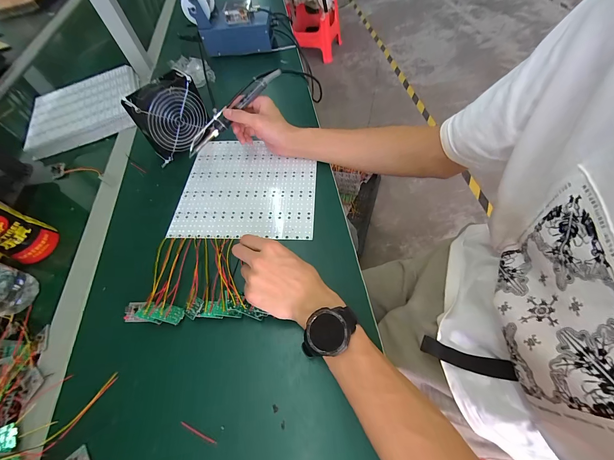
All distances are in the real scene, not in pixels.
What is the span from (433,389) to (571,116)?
38.3 cm

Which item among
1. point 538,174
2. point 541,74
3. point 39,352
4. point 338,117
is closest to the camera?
point 541,74

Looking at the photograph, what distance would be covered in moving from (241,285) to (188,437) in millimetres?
174

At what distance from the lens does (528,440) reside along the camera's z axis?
1.093 ft

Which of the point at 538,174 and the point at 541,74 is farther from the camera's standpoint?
the point at 538,174

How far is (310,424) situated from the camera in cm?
28.9

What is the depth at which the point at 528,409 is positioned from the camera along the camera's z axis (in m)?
0.329

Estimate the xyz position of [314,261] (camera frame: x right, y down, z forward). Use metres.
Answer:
(0.011, 0.047, 0.392)

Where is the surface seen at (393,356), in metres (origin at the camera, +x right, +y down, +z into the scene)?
(0.140, 0.205, 0.430)

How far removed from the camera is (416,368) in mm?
405

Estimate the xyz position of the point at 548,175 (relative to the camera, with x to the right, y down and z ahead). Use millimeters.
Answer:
(256, -58, 281)

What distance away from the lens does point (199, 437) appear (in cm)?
28.8

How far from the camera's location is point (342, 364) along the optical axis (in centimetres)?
27.5

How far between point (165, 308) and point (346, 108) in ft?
5.571

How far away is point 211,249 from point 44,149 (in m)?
0.499

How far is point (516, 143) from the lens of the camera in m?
0.307

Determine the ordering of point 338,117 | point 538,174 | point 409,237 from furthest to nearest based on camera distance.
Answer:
point 338,117 > point 409,237 > point 538,174

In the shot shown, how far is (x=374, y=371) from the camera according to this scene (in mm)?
265

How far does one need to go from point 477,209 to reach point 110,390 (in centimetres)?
148.2

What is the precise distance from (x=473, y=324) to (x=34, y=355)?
0.612 metres

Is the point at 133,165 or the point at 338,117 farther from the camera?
the point at 338,117

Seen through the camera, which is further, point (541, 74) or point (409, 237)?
point (409, 237)

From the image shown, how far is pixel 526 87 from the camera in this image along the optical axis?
27.9 centimetres
